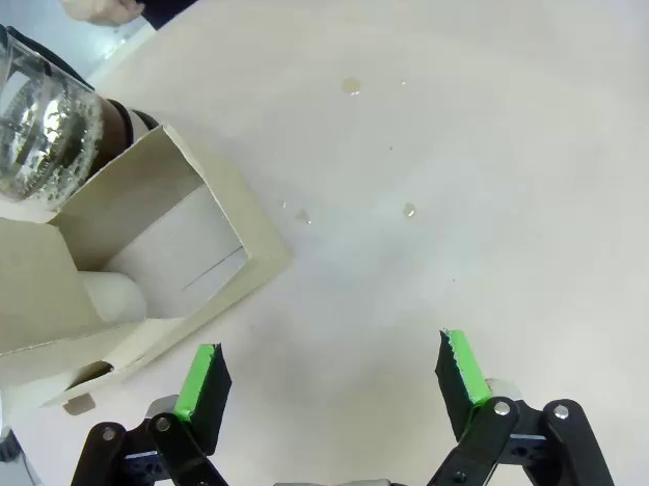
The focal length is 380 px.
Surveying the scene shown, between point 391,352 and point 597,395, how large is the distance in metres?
0.16

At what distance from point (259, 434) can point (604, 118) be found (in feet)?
1.14

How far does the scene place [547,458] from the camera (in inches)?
3.08

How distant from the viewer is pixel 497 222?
22.7 cm

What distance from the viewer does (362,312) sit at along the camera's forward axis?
0.24 meters

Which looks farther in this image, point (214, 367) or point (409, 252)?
point (409, 252)

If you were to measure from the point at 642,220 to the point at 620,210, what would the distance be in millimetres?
24

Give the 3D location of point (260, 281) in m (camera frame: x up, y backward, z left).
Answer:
(-0.025, -0.235, 0.041)

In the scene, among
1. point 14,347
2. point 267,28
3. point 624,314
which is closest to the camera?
point 14,347

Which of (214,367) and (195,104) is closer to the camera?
(214,367)

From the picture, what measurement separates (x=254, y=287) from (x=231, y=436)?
0.11 meters

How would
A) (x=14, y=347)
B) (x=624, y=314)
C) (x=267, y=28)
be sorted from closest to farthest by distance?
(x=14, y=347) < (x=624, y=314) < (x=267, y=28)

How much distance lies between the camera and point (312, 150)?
0.819ft

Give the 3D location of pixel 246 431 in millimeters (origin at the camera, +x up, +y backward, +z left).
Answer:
(-135, -242, 56)

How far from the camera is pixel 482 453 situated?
2.85 inches

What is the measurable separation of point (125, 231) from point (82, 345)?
0.366ft

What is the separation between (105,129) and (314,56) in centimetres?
15.5

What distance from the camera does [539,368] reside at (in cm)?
21.5

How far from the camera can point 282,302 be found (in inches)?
9.66

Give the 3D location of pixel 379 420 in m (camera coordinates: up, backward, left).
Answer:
(-0.117, -0.230, -0.036)

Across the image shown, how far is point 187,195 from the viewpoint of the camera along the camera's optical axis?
260mm

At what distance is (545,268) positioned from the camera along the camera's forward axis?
8.66 inches

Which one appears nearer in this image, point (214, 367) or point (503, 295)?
point (214, 367)
